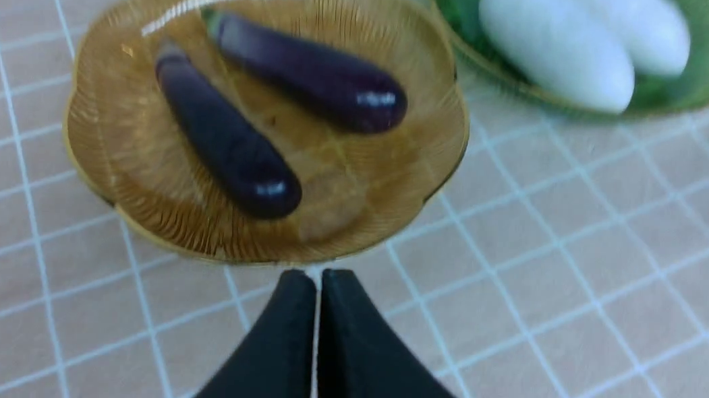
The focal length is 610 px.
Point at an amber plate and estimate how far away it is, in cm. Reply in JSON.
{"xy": [115, 115], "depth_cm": 38.3}
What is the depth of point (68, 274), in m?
0.337
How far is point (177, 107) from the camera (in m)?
0.369
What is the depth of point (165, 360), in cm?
31.3
